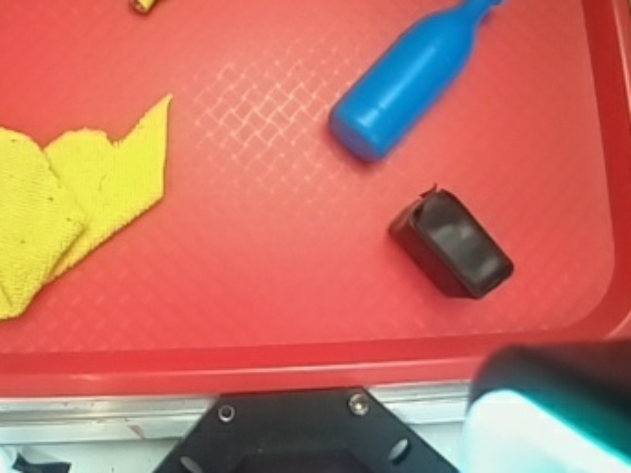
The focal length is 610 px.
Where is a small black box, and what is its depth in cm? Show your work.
Location: (453, 244)
Edges: (413, 204), (489, 291)
Span in the image = √((489 - 413)² + (291 - 204)²) = 116 px
True span ≈ 4.9 cm
Depth = focal length · true span / span in the image = 610 · 4.9 / 116 = 25.8 cm
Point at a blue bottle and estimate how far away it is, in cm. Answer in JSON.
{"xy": [413, 74], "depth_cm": 27.6}
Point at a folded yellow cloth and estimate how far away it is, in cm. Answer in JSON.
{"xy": [39, 193], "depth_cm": 28.4}
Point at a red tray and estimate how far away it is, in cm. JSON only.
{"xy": [241, 358], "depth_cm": 27.8}
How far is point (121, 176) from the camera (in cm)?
29.0
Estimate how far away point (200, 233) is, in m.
0.29
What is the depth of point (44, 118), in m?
0.30
